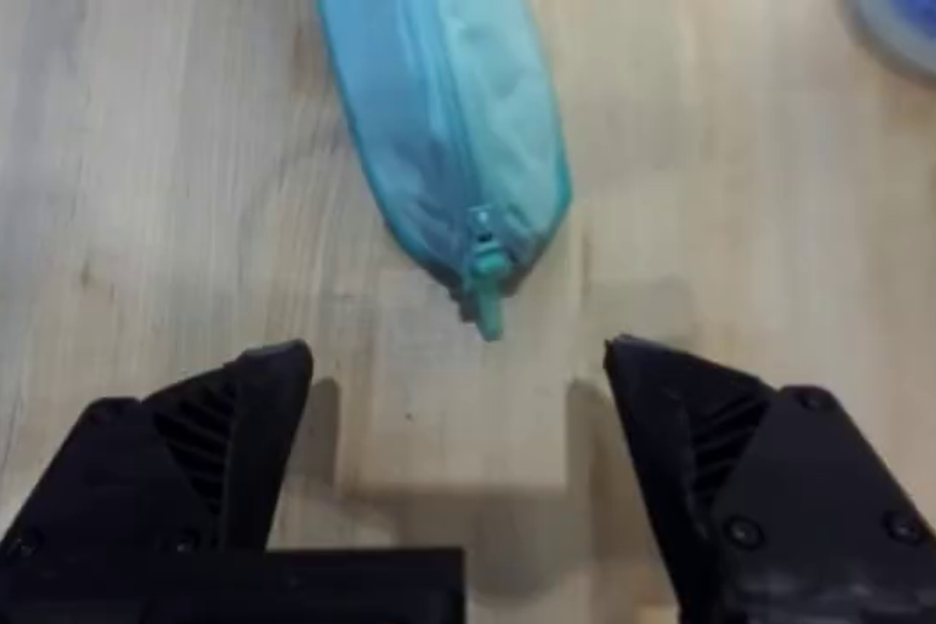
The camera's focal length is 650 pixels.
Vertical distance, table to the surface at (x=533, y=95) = 5.3 centimeters
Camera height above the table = 27.2 centimeters
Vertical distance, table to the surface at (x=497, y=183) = 6.7 centimeters
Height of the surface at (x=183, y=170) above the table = 0.0 centimeters
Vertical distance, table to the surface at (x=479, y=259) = 5.8 centimeters
